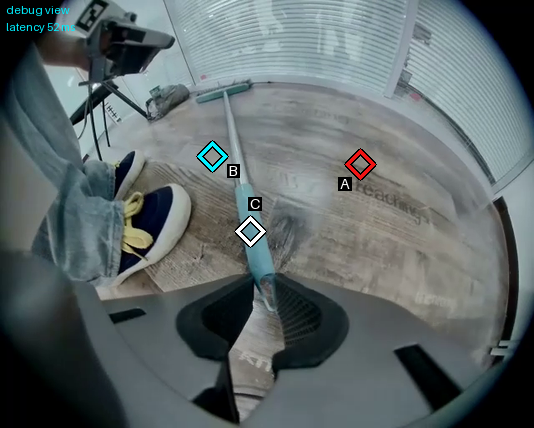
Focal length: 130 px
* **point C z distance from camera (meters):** 0.143
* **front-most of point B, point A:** point A
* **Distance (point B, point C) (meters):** 0.194
